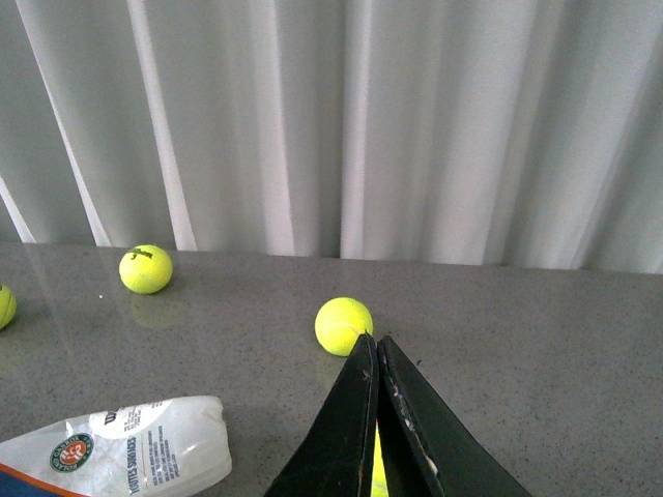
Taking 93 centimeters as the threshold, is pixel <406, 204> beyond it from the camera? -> No.
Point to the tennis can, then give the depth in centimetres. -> <135, 445>, 31.5 centimeters
